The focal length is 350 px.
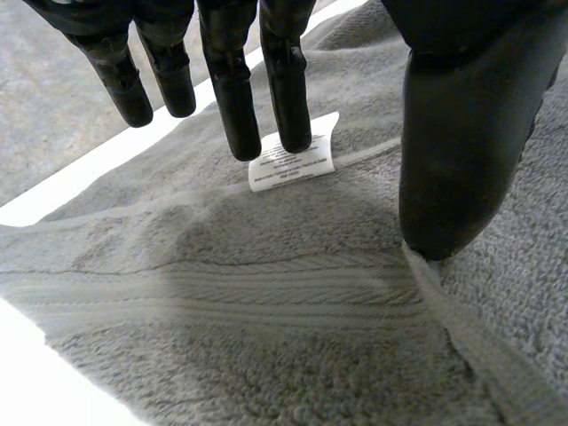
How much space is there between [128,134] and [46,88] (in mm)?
135

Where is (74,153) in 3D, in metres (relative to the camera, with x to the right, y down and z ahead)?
(-0.359, -0.107, 0.589)

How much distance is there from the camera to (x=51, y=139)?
568 millimetres

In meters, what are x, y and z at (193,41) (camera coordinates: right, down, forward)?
(-0.175, -0.332, 0.658)

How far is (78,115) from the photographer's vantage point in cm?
58.2

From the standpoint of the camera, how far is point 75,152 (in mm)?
591

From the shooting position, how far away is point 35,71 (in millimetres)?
535

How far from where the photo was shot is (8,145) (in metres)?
0.538

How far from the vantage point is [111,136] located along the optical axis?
615 millimetres

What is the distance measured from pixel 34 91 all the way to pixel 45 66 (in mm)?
44

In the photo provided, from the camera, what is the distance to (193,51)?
0.663 meters

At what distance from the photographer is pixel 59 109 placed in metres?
0.565
